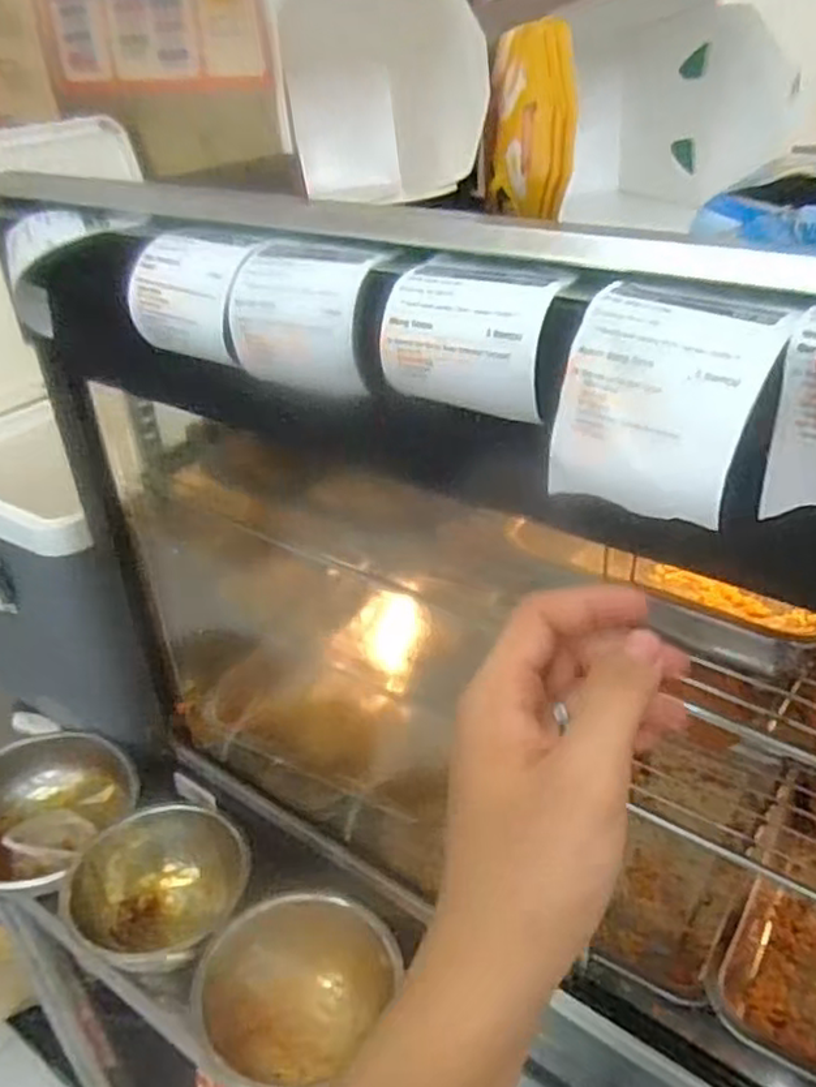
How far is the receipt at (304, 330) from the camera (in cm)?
44.3
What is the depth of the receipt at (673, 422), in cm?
33.4
